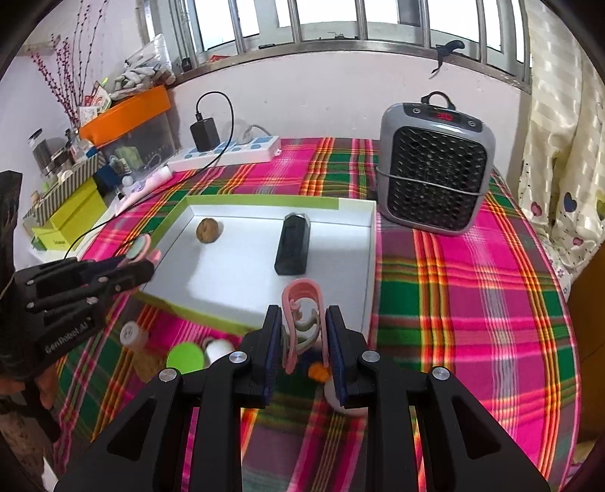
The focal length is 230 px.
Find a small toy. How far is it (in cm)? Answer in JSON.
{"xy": [318, 373], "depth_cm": 13.7}
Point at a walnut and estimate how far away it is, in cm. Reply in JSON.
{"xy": [208, 229], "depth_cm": 24.5}
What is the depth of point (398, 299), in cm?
18.5
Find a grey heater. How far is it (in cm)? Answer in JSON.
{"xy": [435, 170], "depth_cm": 17.6}
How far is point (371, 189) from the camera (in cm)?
29.7
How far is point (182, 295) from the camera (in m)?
0.212
